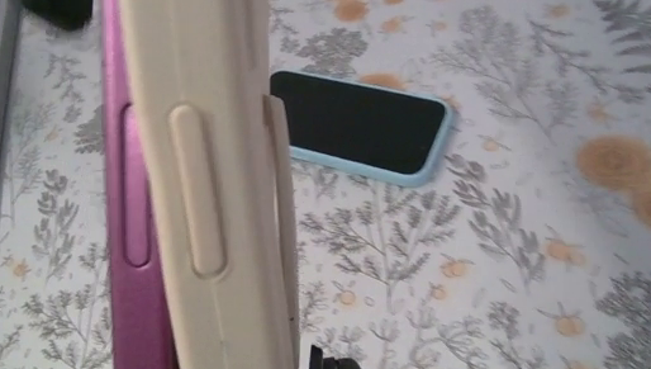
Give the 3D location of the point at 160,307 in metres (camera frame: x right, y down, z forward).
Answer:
(-0.020, 0.014, 0.063)

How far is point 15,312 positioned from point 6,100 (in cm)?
23.5

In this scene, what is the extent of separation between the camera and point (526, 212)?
355mm

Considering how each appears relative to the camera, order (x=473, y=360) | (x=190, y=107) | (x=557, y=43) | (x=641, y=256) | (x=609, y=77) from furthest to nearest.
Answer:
1. (x=557, y=43)
2. (x=609, y=77)
3. (x=641, y=256)
4. (x=473, y=360)
5. (x=190, y=107)

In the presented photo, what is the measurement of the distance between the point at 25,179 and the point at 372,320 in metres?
0.311

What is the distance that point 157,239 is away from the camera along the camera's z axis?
62mm

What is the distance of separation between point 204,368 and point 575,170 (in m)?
0.357

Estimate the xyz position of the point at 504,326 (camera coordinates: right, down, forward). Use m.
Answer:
(0.101, 0.081, 0.315)

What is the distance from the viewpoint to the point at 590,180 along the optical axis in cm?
36.2

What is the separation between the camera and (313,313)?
33.4 cm

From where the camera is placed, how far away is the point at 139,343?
6.3 cm

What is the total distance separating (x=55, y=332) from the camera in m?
0.351

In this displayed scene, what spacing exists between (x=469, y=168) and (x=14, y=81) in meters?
0.435

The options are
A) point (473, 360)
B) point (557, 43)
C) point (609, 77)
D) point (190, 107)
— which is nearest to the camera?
point (190, 107)

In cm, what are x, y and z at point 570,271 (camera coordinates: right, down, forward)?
(14.3, 5.2, 32.8)

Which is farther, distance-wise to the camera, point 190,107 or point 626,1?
point 626,1

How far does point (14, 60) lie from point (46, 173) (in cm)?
17.4

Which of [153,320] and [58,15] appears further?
[58,15]

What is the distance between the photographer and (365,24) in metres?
0.483

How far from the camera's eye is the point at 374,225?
1.199 ft

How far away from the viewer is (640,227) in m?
0.339

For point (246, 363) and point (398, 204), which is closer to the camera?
point (246, 363)
